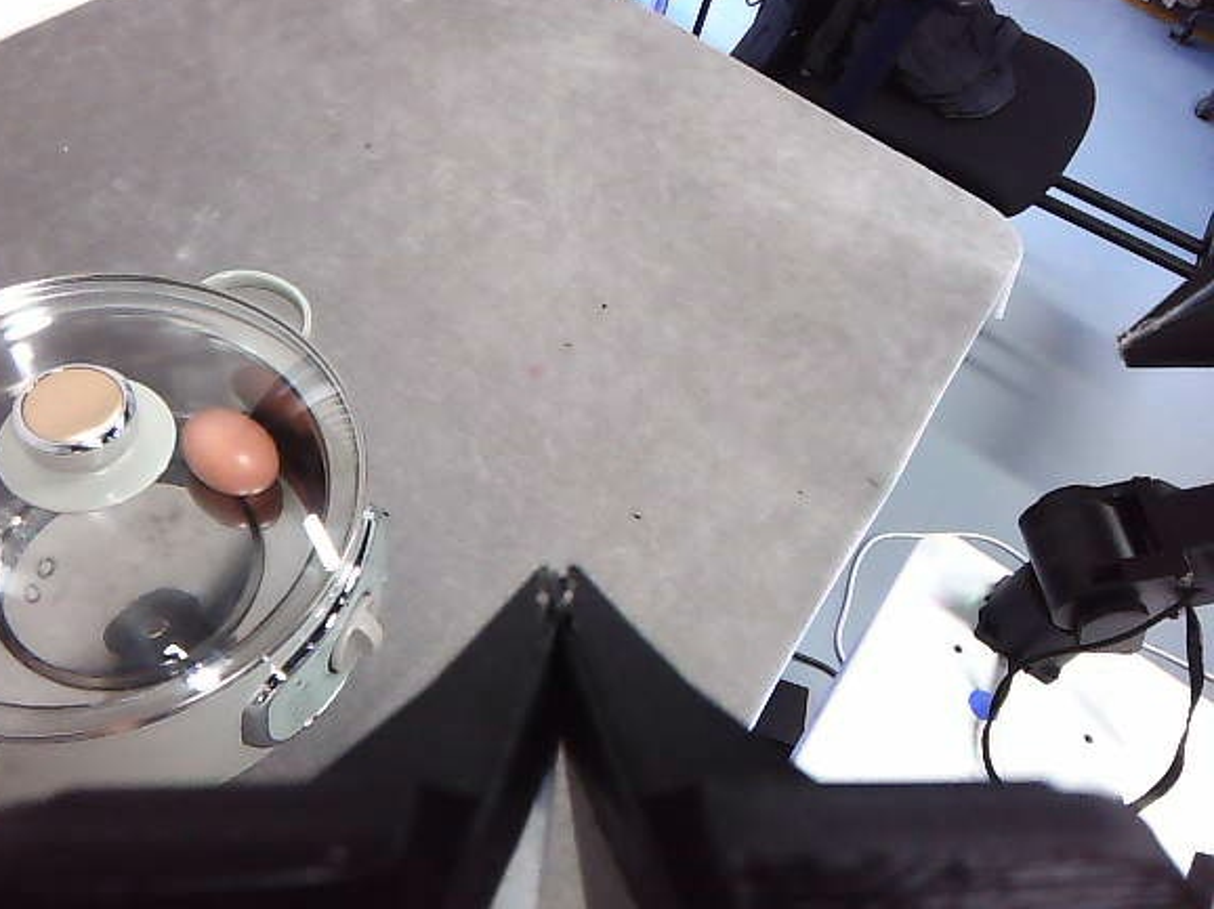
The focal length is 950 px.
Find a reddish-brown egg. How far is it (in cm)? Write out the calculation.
Location: (229, 448)
Edges: (231, 408), (231, 496)
Apparent size = 496 - 408 = 88 px
Actual size ~ 4.8 cm
Depth = focal length * actual size / apparent size = 950 * 4.8 / 88 = 51.8 cm
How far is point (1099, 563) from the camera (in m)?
0.523
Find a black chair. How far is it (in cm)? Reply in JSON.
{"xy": [1040, 129], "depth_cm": 152.0}
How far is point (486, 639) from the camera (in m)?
0.107
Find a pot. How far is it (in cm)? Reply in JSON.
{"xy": [301, 689], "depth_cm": 43.7}
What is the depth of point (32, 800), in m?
0.419
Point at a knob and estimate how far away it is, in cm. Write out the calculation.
Location: (72, 412)
Edges: (51, 511), (119, 374)
Apparent size = sqrt((119 - 51)**2 + (511 - 374)**2) = 153 px
Actual size ~ 6.2 cm
Depth = focal length * actual size / apparent size = 950 * 6.2 / 153 = 38.5 cm
